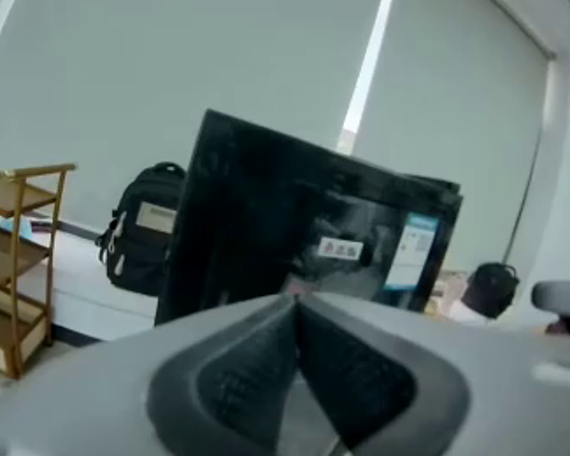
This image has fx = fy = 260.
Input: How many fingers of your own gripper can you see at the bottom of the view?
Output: You can see two gripper fingers.
Input: Tell me the distance between the camera and pixel <309, 113>.
Output: 1115 mm
Input: Estimate the camera's range to the spot seen at <304, 237>.
Output: 295 mm
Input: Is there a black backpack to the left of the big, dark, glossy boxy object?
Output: Yes, there is.
Input: How much distance separates the camera from pixel <79, 213>?
Output: 1005 mm
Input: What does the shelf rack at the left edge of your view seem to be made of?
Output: Wood or bamboo
